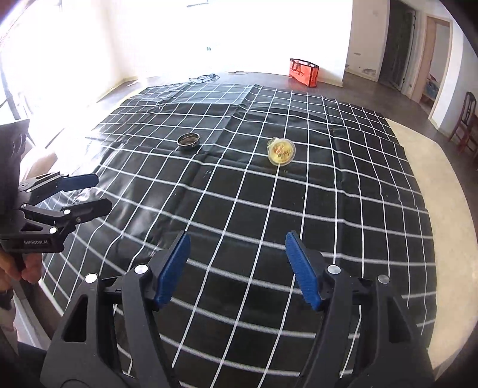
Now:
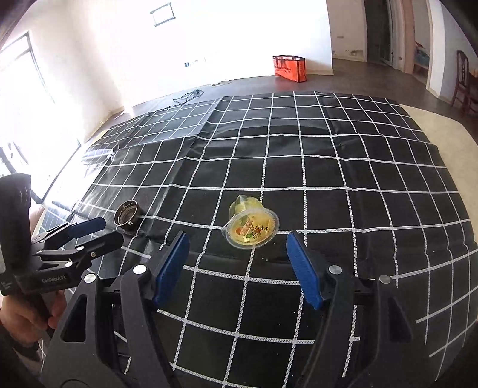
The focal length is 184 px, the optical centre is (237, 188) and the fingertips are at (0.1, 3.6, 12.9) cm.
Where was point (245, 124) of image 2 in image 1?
[272, 105]
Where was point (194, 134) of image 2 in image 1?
[237, 104]
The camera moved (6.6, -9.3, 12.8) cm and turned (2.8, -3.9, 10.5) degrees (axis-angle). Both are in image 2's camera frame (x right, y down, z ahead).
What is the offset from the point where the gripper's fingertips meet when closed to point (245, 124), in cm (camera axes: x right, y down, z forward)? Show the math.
In image 1: (272, 105)
Lens distortion: too large to triangulate
Estimated depth ≈ 30.3 cm
Right of the camera ≈ 1.3 cm
Down from the camera ≈ -11.1 cm
From the fingertips = (right, down, depth) − fingertips = (1.3, -11.1, 30.3) − (0.1, 3.6, 12.9) = (1.2, -14.7, 17.4) cm
Between the fingers? no
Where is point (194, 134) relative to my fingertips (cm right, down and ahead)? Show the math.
In image 1: (237, 104)
Lens distortion: small
Without the rotation = (237, 104) rotated by (-2.8, 3.9, -10.5) degrees = (235, 115)
Shift in x = 235 − 194 = 41 px
Pixels from centre = 235 − 237 = -2 px
Depth = (focal length × move right − pixels from centre × move ahead) ÷ shift = (184 × 6.6 − (-2) × 12.8) ÷ 41 = (1214.4 − (-25.6)) ÷ 41 = 1240 ÷ 41 = 30.2 cm
Right of the camera ≈ -7.4 cm
Down from the camera ≈ -9.3 cm
From the fingertips = (right, down, depth) − fingertips = (-7.4, -9.3, 30.2) − (0.1, 3.6, 12.9) = (-7.5, -12.9, 17.3) cm
Between the fingers? no
